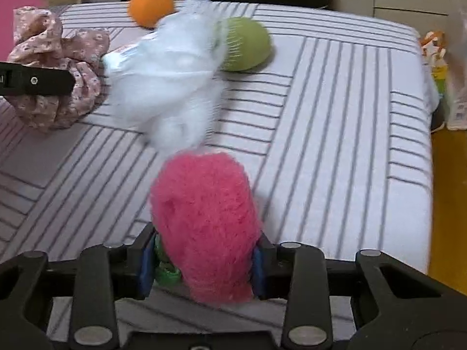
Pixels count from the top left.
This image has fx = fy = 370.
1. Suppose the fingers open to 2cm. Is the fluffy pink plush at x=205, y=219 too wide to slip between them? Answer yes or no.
yes
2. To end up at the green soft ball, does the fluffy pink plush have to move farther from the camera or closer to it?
farther
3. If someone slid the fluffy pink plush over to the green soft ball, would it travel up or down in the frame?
up
